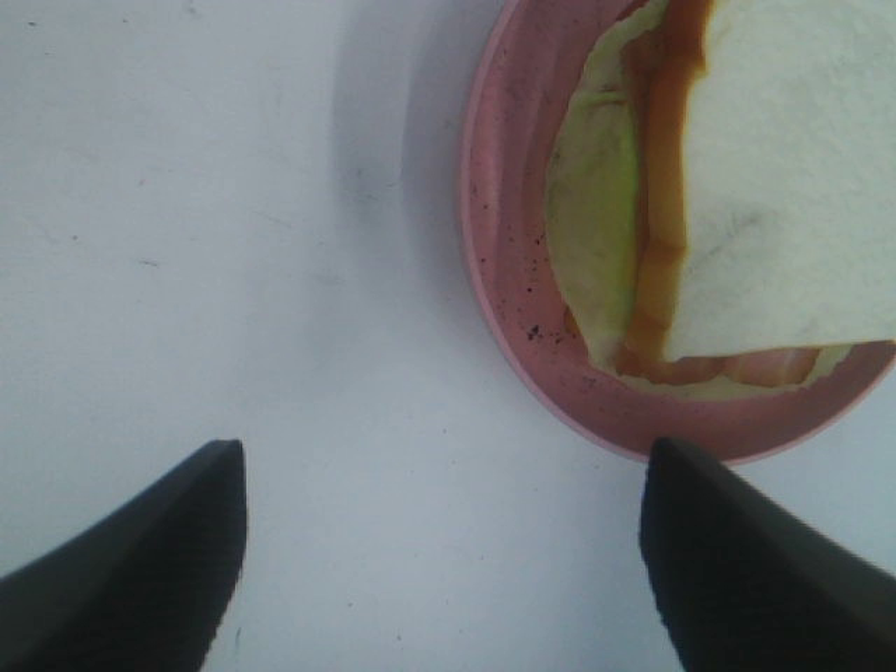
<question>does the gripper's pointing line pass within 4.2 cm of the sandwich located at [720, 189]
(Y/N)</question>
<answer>N.</answer>
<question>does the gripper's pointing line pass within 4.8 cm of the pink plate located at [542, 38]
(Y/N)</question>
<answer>N.</answer>
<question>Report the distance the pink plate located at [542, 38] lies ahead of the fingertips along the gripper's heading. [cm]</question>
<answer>15.5 cm forward.</answer>
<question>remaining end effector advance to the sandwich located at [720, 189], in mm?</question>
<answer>122 mm along the approach axis.</answer>
